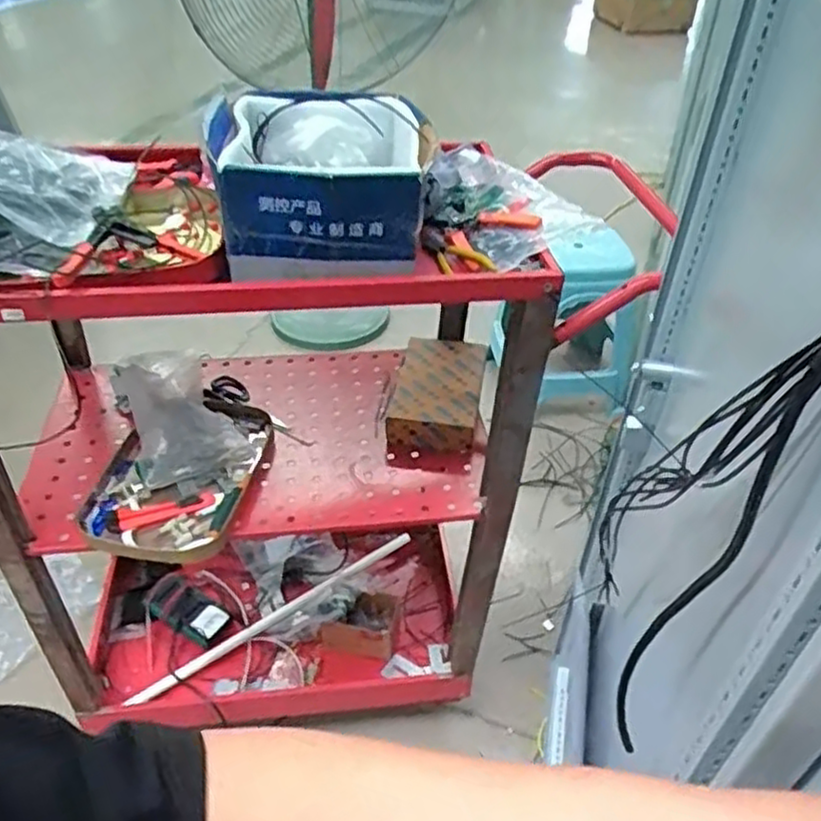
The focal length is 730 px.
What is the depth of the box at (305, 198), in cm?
87.5
